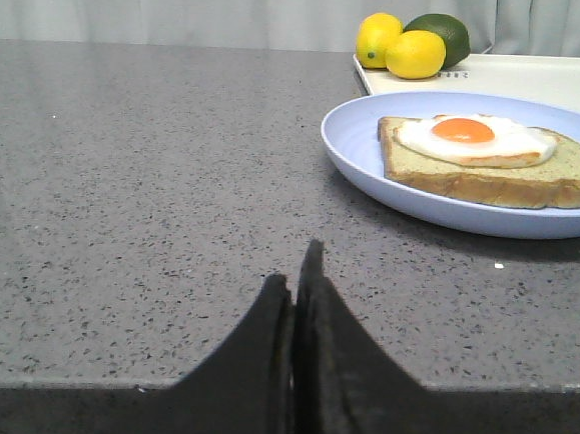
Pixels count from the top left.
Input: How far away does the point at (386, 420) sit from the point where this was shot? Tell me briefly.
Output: Roughly 63 mm from the viewpoint.
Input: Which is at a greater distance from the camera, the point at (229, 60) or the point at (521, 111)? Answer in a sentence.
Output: The point at (229, 60) is more distant.
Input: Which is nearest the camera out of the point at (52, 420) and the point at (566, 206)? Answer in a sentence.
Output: The point at (52, 420) is in front.
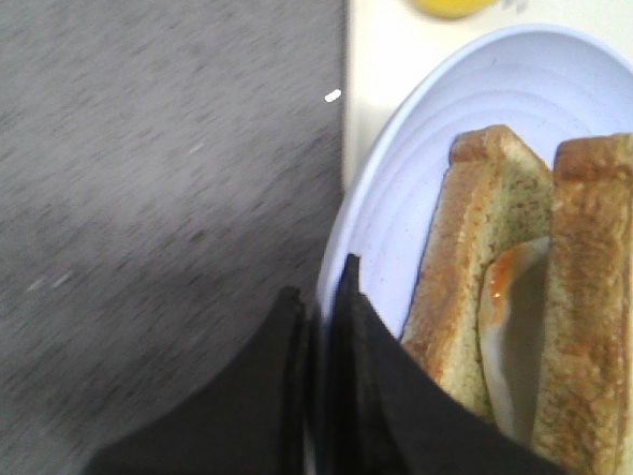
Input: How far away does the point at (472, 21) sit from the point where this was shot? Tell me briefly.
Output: Roughly 353 mm from the viewpoint.
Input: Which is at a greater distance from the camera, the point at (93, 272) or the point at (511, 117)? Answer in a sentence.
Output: The point at (93, 272) is more distant.
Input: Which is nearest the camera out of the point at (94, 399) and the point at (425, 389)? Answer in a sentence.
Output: The point at (425, 389) is in front.
